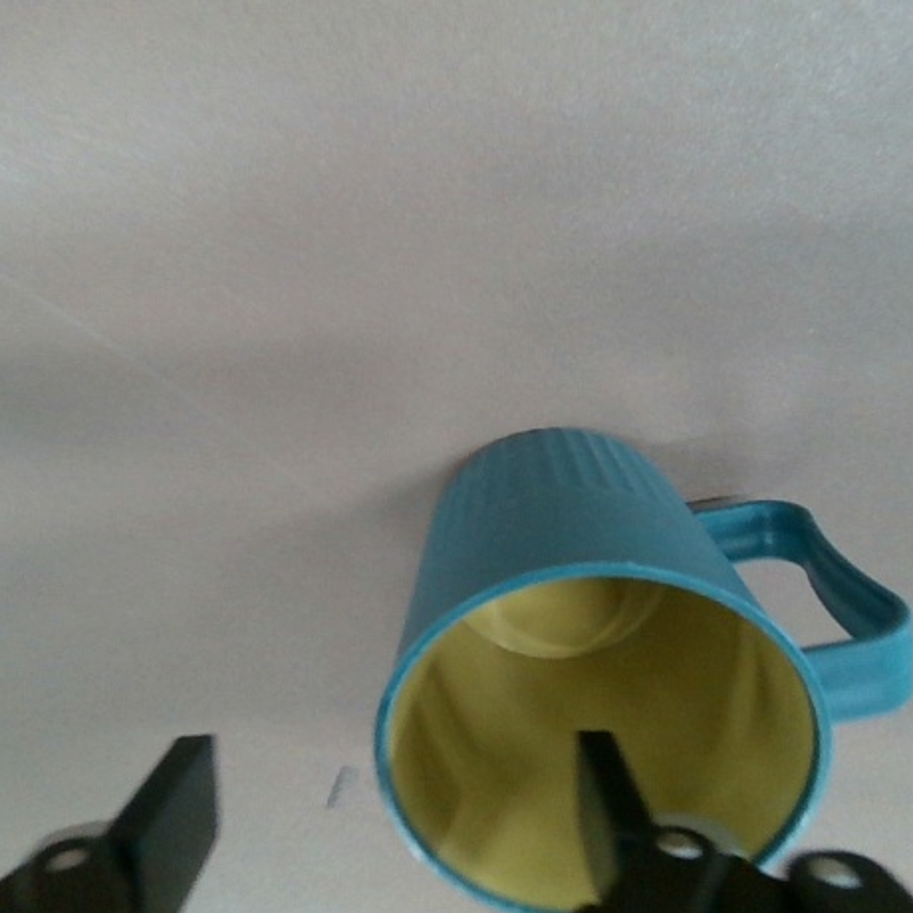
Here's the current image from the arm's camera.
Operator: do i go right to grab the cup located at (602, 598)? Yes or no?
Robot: Yes
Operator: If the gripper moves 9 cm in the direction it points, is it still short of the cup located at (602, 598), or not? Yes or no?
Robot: No
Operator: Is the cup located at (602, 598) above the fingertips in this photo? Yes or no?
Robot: Yes
